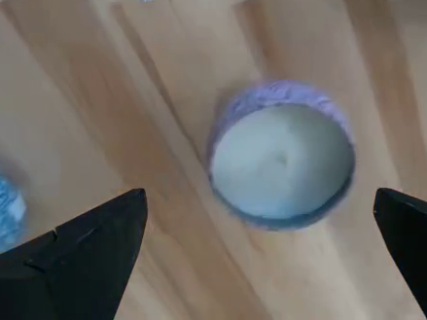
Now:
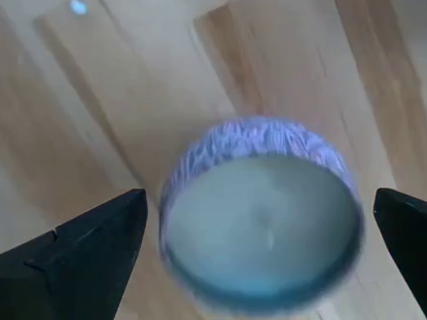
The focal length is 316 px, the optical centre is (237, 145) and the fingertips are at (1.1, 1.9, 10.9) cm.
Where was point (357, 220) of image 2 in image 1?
[352, 160]
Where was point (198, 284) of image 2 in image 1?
[234, 208]
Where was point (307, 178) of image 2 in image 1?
[316, 124]
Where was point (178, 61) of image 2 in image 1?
[220, 38]
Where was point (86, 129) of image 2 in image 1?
[146, 90]
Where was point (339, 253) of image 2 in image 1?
[338, 188]
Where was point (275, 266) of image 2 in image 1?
[288, 195]
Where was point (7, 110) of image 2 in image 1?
[86, 74]
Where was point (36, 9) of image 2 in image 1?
out of view
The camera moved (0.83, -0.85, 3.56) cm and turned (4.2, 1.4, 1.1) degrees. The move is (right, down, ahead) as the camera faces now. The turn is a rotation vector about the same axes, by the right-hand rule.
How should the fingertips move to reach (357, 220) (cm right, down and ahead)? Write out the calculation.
Same point in image 1: (352, 160)
Lens distortion: small
Without the rotation = (352, 160) rotated by (-4.2, -1.4, -1.1) degrees = (344, 181)
Shift in y = 181 - 220 = -39 px
Pixels from centre = 181 - 145 = 36 px
Depth = (focal length × move down - pixels from centre × move ahead) / shift = (316 × (-0.85) - 36 × 3.56) / (-39) = (-268.6 - 128.16) / (-39) = -396.76 / (-39) = 10.2 cm
Right of the camera = (x - centre x) × depth / focal length = (357 - 237) × 10.2 / 316 = 3.9 cm
Down from the camera = (y - centre y) × depth / focal length = (220 - 145) × 10.2 / 316 = 2.4 cm
Offset = (right, down, depth) - fingertips = (3.9, 2.4, 10.2) - (1.1, 1.9, 10.9) = (2.8, 0.5, -0.7) cm
Between the fingers? maybe
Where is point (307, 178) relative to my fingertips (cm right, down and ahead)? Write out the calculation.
Same point in image 1: (316, 124)
Lens distortion: small
Without the rotation = (316, 124) rotated by (-4.2, -1.4, -1.1) degrees = (307, 146)
Shift in y = 146 - 178 = -32 px
Pixels from centre = 146 - 145 = 1 px
Depth = (focal length × move down - pixels from centre × move ahead) / shift = (316 × (-0.85) - 1 × 3.56) / (-32) = (-268.6 - 3.56) / (-32) = -272.16 / (-32) = 8.5 cm
Right of the camera = (x - centre x) × depth / focal length = (307 - 237) × 8.5 / 316 = 1.9 cm
Down from the camera = (y - centre y) × depth / focal length = (178 - 145) × 8.5 / 316 = 0.9 cm
Offset = (right, down, depth) - fingertips = (1.9, 0.9, 8.5) - (1.1, 1.9, 10.9) = (0.8, -1.0, -2.4) cm
Between the fingers? maybe
